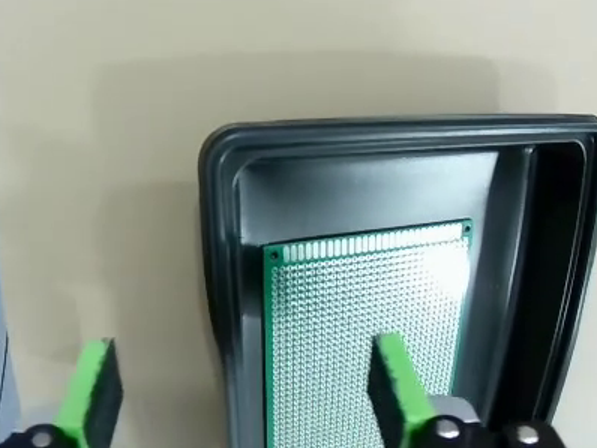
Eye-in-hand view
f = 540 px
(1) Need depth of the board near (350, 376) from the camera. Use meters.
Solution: Estimated at 0.195m.
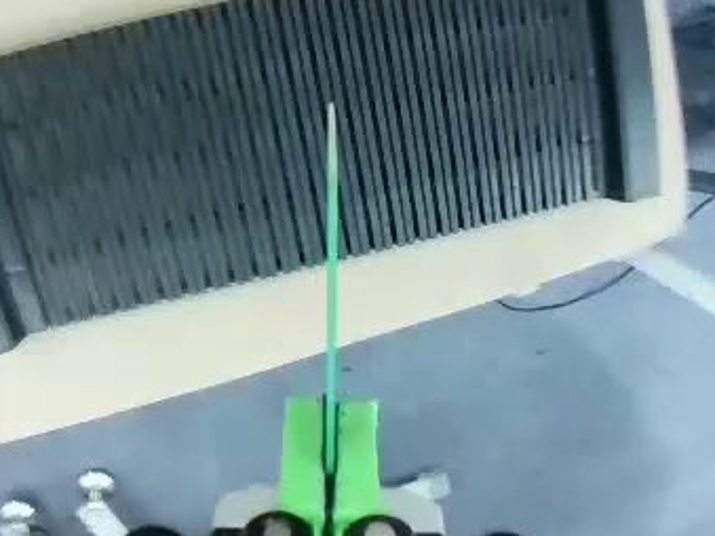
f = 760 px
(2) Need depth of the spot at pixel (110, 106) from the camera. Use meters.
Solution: Estimated at 0.430m.
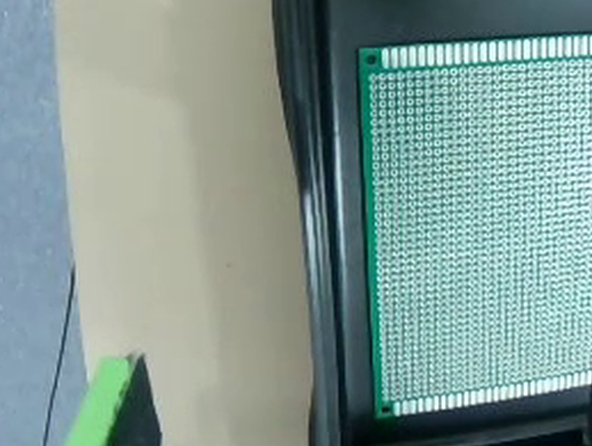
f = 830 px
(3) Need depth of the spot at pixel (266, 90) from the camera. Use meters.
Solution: Estimated at 0.221m.
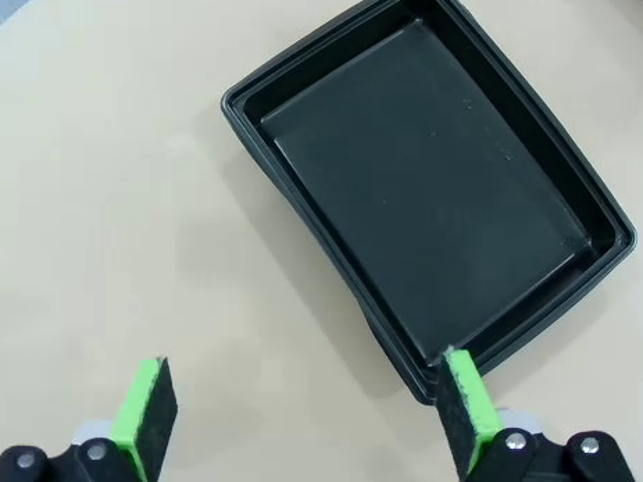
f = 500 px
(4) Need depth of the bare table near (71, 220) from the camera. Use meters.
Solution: Estimated at 0.281m.
